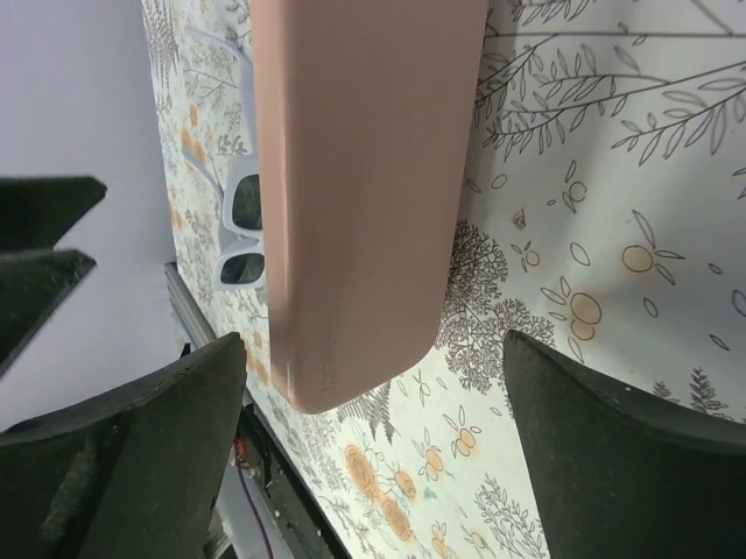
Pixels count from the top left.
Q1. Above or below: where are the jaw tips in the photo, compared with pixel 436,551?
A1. In the photo, the jaw tips are above pixel 436,551.

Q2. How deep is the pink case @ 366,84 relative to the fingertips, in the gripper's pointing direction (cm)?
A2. Close to 3 cm.

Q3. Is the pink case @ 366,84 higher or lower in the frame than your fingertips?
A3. The pink case @ 366,84 is higher in the frame.

